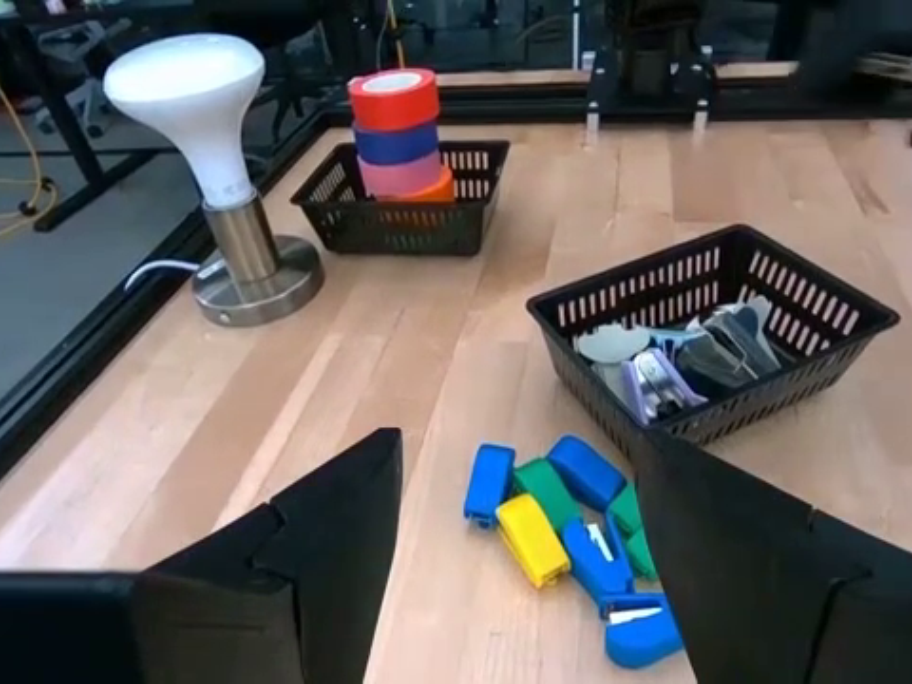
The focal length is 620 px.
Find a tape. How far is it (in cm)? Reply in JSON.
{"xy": [392, 95], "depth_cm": 42.0}
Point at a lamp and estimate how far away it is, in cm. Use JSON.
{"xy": [181, 84], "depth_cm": 35.4}
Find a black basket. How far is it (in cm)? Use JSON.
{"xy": [363, 227], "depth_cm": 47.8}
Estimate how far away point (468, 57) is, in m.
3.234
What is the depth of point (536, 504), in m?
0.289
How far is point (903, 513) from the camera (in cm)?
28.3
